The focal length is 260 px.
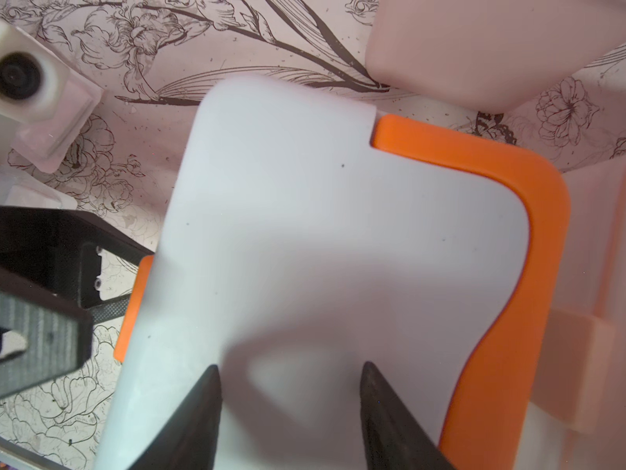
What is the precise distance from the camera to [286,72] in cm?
26.0

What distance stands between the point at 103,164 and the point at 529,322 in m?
0.334

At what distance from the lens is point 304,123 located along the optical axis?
0.328ft

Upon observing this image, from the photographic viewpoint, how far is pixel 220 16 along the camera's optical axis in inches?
10.18

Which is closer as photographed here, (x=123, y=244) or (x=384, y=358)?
(x=384, y=358)

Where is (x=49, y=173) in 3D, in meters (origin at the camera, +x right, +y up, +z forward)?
(-0.267, 0.058, 0.242)

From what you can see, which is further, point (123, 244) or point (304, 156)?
point (123, 244)

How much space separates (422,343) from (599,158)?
1.007ft

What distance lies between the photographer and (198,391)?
0.078m

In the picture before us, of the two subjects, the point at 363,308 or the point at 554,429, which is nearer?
the point at 363,308

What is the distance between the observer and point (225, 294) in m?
0.095

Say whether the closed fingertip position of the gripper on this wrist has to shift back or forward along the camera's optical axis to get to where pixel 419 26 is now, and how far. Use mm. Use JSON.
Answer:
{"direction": "forward", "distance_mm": 97}

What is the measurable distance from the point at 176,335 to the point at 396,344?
0.260 ft

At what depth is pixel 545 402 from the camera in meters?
0.130

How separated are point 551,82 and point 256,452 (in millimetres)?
296

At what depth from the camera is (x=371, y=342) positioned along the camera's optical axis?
97mm

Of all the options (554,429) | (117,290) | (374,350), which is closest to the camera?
(374,350)

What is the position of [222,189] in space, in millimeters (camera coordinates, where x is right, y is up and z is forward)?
(-35, 16, 97)

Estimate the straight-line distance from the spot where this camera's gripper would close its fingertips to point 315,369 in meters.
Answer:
0.010

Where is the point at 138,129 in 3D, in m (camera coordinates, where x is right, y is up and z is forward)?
(-0.176, 0.099, 0.248)

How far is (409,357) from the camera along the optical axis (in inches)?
3.83

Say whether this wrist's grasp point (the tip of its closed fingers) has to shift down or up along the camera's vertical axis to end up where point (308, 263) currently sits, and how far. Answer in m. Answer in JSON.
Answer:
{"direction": "up", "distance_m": 0.040}

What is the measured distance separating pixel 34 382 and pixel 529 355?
159mm

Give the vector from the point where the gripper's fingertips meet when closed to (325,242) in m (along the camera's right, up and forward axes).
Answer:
(0.012, 0.047, 0.002)

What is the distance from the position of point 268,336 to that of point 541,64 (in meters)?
0.254

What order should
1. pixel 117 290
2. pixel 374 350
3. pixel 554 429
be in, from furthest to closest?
pixel 117 290 → pixel 554 429 → pixel 374 350

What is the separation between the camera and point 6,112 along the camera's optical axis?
0.323 ft
